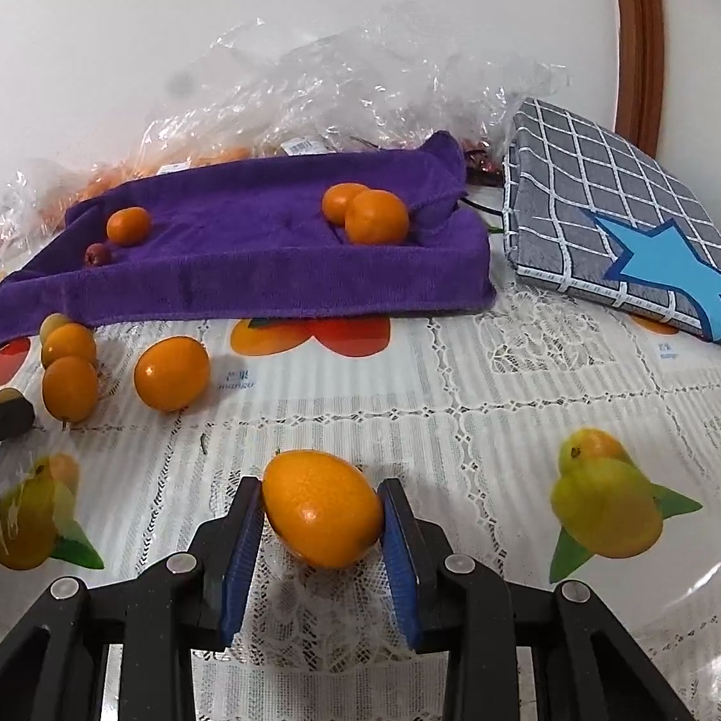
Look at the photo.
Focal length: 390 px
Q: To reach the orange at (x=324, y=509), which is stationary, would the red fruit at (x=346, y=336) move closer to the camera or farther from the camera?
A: closer
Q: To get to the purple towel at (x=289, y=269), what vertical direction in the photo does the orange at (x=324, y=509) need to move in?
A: up
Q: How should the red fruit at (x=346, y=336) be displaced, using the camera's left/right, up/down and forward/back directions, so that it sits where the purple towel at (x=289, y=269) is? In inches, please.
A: 1.1 inches to the left, 1.4 inches up, 0.0 inches back
